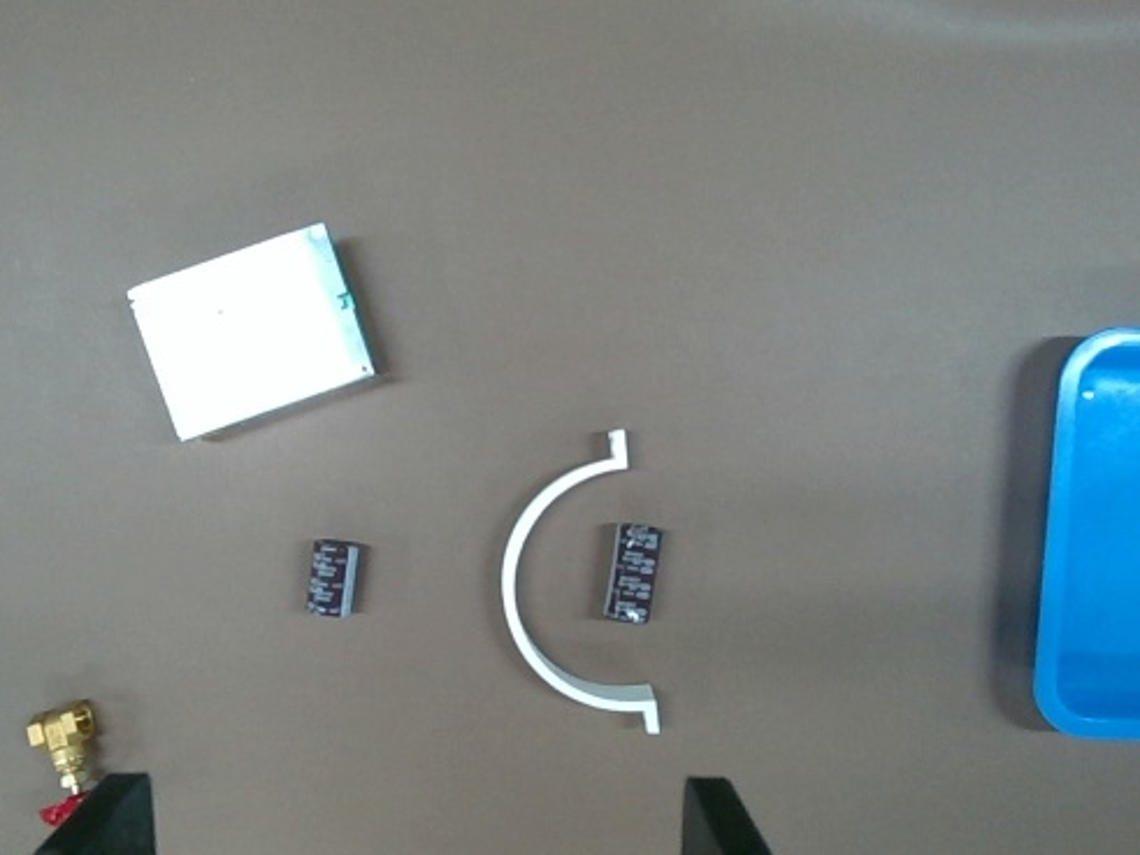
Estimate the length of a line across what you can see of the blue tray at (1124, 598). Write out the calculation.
Physical span: about 26.1 cm
Edge pixels: (1122, 331), (1122, 737)
Span in the image = 737 - 331 = 406 px
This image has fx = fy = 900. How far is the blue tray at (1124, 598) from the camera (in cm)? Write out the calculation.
Depth = focal length * physical span / span in the image = 900 * 26.1 / 406 = 57.9 cm
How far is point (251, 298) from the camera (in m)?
0.554
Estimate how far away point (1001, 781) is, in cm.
61.2
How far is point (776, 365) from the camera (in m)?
0.592
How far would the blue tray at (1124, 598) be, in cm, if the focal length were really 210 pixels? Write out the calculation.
Depth = focal length * physical span / span in the image = 210 * 26.1 / 406 = 13.5 cm
